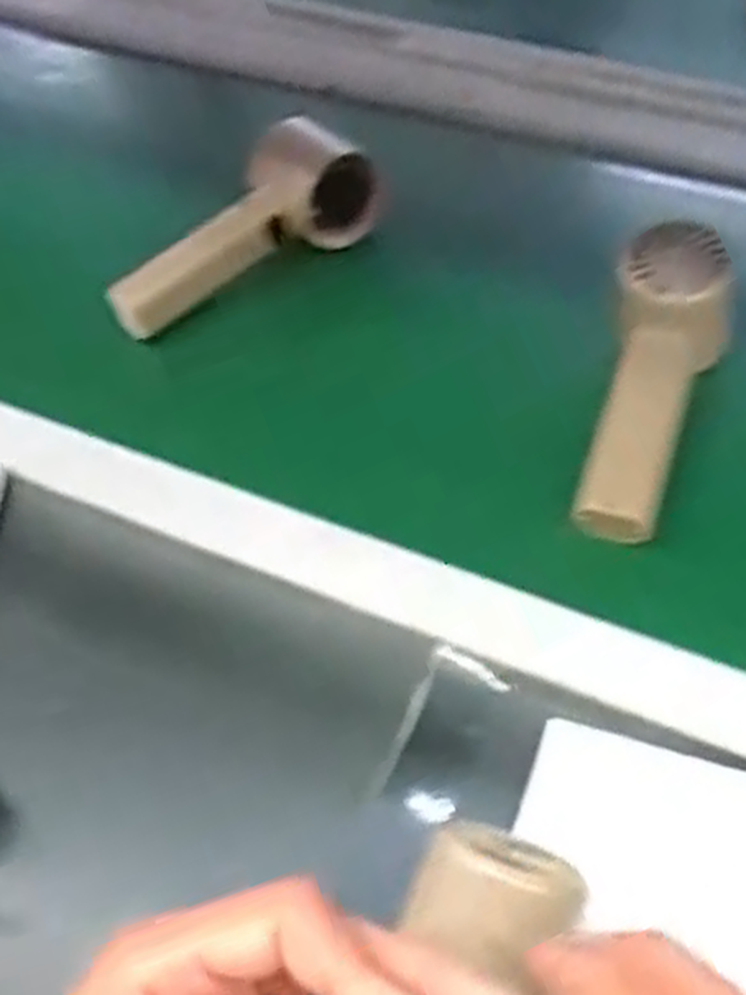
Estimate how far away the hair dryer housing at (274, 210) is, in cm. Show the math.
Edge pixels: (141, 341), (346, 139)
Physical span ≈ 15.9 cm
Span in the image = √((346 − 141)² + (341 − 139)²) = 288 px
Focal length ≈ 1120 px
Depth = focal length × physical span ÷ span in the image = 1120 × 15.9 ÷ 288 = 61.8 cm
